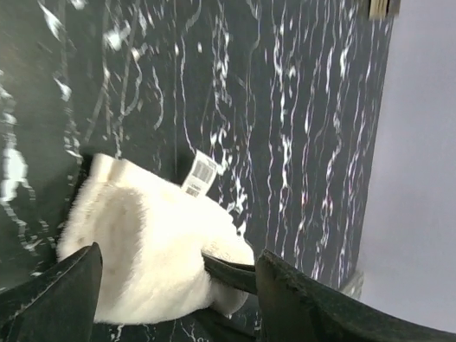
Distance of the cream towel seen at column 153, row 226 from the gripper fingertips? Reply in plain English.
I'd put it at 6.7 cm.
Quick one: lateral offset from the jaws to the white label seen at column 202, row 177? Reply in plain English.
From here, 1.8 cm to the right.
For this image, determine the depth of the white label seen at column 202, row 177. Reply in plain English.
I'd say 30.1 cm.
